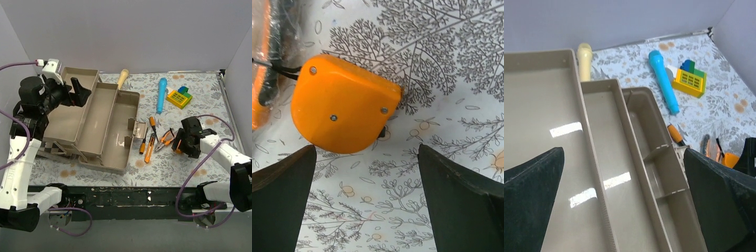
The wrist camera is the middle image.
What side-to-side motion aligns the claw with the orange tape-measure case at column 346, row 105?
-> 1.1 cm to the left.
